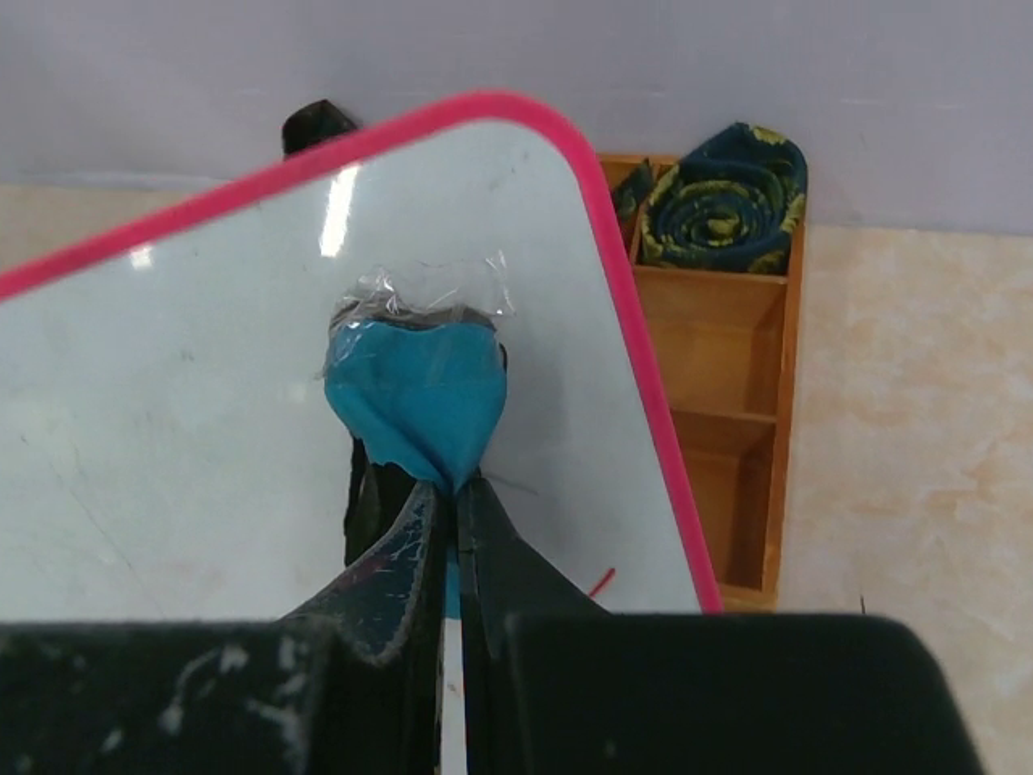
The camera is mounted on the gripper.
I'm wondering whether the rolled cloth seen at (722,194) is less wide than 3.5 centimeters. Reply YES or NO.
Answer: NO
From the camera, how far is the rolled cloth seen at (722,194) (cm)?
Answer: 41.3 centimeters
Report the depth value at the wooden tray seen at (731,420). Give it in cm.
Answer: 33.8 centimeters
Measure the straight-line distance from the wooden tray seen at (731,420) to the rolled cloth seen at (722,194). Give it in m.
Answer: 0.152 meters
